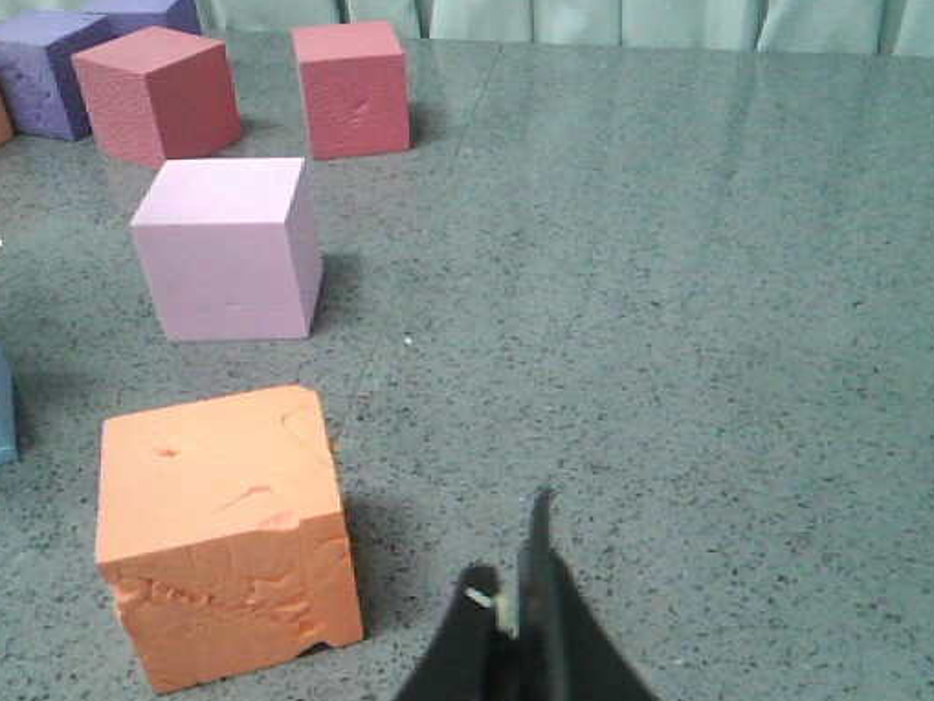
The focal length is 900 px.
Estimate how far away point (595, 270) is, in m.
0.45
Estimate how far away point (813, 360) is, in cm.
39.2
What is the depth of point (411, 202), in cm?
50.7
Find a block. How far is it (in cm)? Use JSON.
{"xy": [224, 562], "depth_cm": 24.3}
